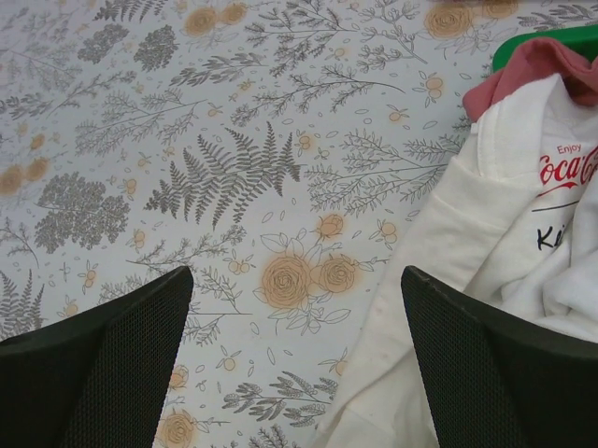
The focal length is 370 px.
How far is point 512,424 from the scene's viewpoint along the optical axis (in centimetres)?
7.2

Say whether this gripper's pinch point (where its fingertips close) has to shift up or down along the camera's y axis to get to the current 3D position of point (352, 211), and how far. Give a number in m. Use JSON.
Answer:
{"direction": "up", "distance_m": 0.032}

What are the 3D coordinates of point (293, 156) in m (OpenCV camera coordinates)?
(-0.005, -0.063, 0.320)

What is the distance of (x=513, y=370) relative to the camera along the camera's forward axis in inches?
2.79

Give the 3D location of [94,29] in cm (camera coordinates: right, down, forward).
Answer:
(-26.0, -25.3, 46.1)

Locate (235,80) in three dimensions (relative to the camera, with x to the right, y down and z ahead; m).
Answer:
(-0.063, -0.147, 0.365)

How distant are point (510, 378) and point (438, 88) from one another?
10.98 inches

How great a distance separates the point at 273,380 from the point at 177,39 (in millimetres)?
373

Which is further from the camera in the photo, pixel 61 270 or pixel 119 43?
pixel 119 43

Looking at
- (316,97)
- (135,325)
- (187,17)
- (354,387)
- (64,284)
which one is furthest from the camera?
(187,17)

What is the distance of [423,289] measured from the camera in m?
0.123

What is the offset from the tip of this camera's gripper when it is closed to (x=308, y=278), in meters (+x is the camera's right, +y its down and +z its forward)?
(0.009, 0.020, 0.135)

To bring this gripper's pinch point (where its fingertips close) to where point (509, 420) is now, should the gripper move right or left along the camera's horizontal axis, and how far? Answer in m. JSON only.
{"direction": "right", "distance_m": 0.043}

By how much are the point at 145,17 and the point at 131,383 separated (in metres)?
0.474

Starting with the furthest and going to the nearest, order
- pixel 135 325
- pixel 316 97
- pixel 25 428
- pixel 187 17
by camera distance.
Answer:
1. pixel 187 17
2. pixel 316 97
3. pixel 135 325
4. pixel 25 428

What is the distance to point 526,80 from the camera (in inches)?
8.17

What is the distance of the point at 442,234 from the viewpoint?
8.22 inches

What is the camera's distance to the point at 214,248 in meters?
0.316

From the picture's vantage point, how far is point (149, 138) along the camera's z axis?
0.376 metres

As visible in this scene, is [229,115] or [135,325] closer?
[135,325]

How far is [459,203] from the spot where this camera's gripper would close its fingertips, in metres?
0.109

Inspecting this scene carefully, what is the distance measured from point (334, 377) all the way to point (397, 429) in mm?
60

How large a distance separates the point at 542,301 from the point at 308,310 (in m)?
0.154

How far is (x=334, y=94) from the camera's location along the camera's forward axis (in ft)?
1.070

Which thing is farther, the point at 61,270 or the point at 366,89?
the point at 61,270

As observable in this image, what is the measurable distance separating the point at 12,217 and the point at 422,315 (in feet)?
1.500

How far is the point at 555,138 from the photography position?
0.183 m
